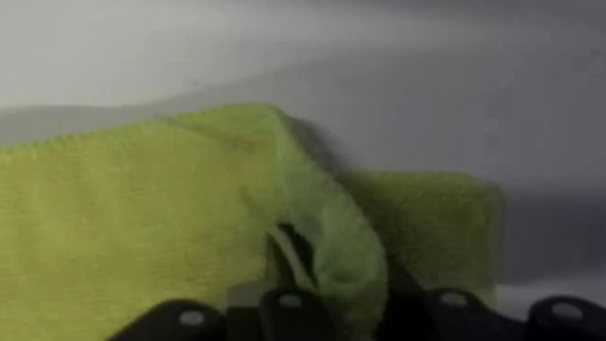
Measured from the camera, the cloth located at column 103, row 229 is 17 cm away.
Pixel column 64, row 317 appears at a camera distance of 17 cm.
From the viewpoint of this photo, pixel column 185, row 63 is 17 cm away.
